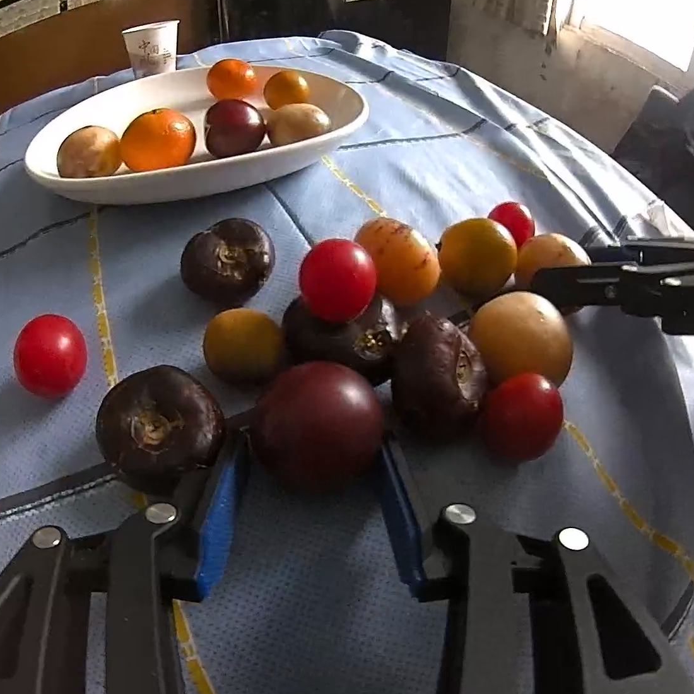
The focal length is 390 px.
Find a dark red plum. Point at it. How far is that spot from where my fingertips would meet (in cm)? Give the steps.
Where the fingertips would meet: pixel (309, 447), depth ≈ 13.1 cm
Dark red plum: pixel (318, 426), depth ≈ 9.9 cm
Forward = object depth - fingertip depth = 9.9 - 13.1 = -3.2 cm
Right of the fingertips ≈ 0.3 cm
Down from the fingertips ≈ -1.4 cm
Total distance = √(forward² + right² + down²) = √((-3.2)² + 0.3² + (-1.4)²) = 3.5 cm
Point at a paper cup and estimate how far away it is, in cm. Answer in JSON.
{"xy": [151, 50], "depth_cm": 34.3}
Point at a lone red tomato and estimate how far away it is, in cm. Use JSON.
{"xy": [50, 354], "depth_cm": 11.9}
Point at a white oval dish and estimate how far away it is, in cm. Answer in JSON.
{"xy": [189, 183], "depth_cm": 17.5}
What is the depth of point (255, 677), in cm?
8.1
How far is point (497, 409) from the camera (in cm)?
11.8
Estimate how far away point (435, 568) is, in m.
0.065
